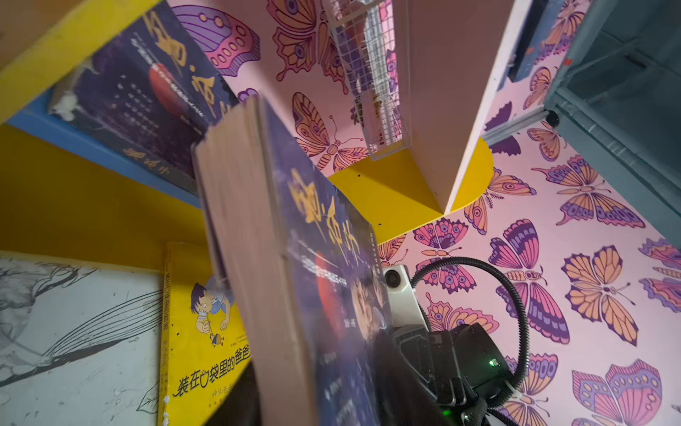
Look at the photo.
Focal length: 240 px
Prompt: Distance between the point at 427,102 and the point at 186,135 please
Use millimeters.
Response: 302 millimeters

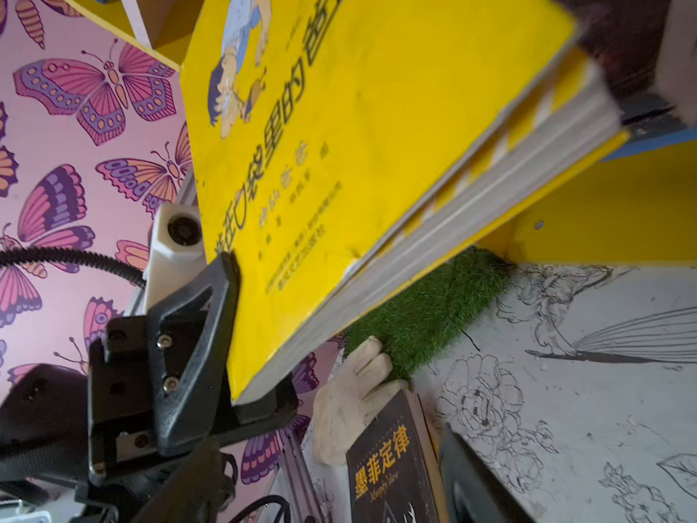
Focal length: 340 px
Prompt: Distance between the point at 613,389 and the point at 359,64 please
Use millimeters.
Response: 290 millimeters

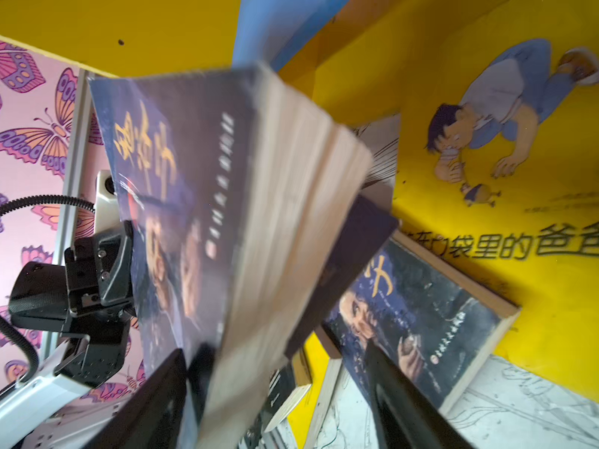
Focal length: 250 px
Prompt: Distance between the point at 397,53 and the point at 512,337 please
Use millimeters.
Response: 253 millimeters

